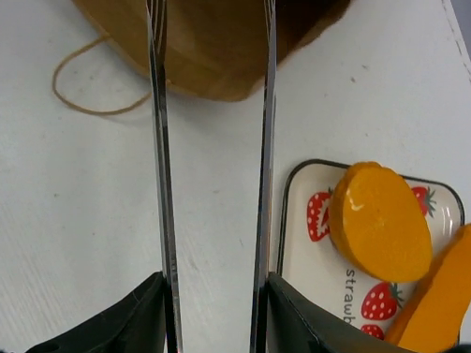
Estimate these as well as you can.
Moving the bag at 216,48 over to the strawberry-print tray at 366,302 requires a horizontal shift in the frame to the right.
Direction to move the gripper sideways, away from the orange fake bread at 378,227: left.
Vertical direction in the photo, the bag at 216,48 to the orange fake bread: down.
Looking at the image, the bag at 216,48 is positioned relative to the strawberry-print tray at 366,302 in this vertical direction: up.
